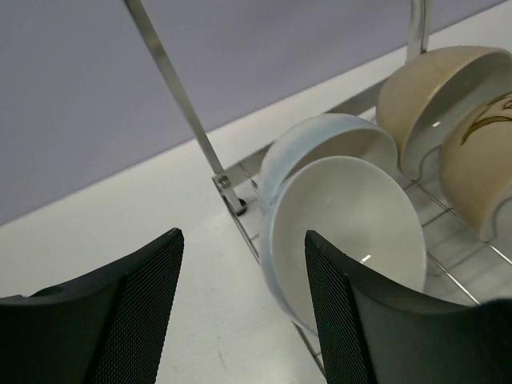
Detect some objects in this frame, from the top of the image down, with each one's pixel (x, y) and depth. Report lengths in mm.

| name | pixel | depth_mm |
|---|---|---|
| beige bowl | [426, 98] | 227 |
| white bowl | [314, 138] | 214 |
| beige bowl | [476, 164] | 203 |
| white bowl | [352, 202] | 226 |
| metal dish rack | [450, 245] | 289 |

